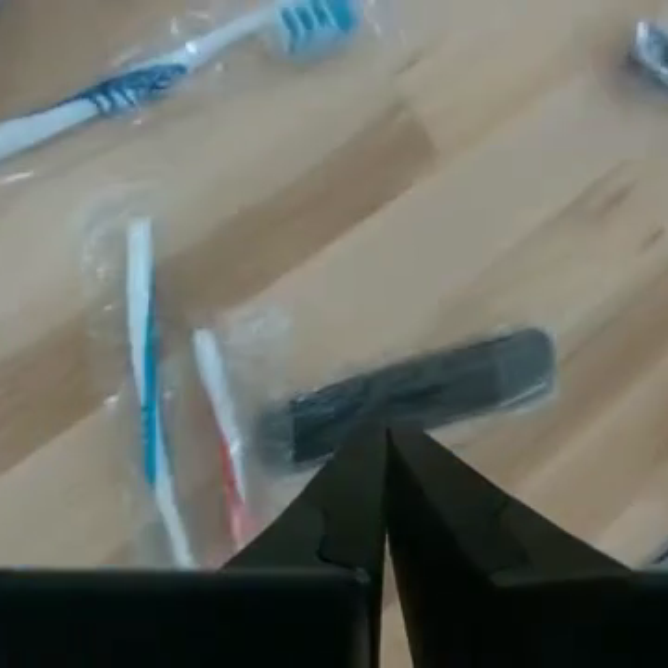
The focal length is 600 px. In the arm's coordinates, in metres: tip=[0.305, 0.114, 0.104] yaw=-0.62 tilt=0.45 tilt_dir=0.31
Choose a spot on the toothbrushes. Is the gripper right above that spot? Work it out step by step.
Toothbrushes: at (153, 398)
Where the gripper would land: (278, 394)
Gap right in the picture ≈ -0.045 m
Gap up in the picture ≈ 0.000 m
Picture right, in the arm's axes = (cos(yaw), sin(yaw)) = (cos(-0.62), sin(-0.62)) = (0.814, -0.581)
Picture up, in the arm's axes = (-sin(yaw), cos(yaw)) = (0.581, 0.814)
Move = gap right × picture right + gap up × picture up = -0.045 × (0.814, -0.581) + 0.000 × (0.581, 0.814) = (-0.037, 0.026) m
New position = tip + move = (0.305, 0.114) + (-0.037, 0.026) = (0.268, 0.140) m
Length of the move = √((-0.037)² + 0.026²) = 0.045 m
Lined up (within 0.02 m)? 0.045 ≥ 0.02, so no
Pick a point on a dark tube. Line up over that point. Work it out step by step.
Dark tube: at (409, 392)
Where the gripper would land: (278, 394)
Gap right in the picture ≈ 0.052 m
Gap up in the picture ≈ -0.001 m
Picture right, in the arm's axes = (cos(yaw), sin(yaw)) = (cos(-0.62), sin(-0.62)) = (0.814, -0.581)
Picture up, in the arm's axes = (-sin(yaw), cos(yaw)) = (0.581, 0.814)
Move = gap right × picture right + gap up × picture up = 0.052 × (0.814, -0.581) + (-0.001) × (0.581, 0.814) = (0.042, -0.031) m
New position = tip + move = (0.305, 0.114) + (0.042, -0.031) = (0.347, 0.083) m
Length of the move = √(0.042² + (-0.031)²) = 0.052 m
Already lined up (within 0.02 m)? 0.052 ≥ 0.02, so no
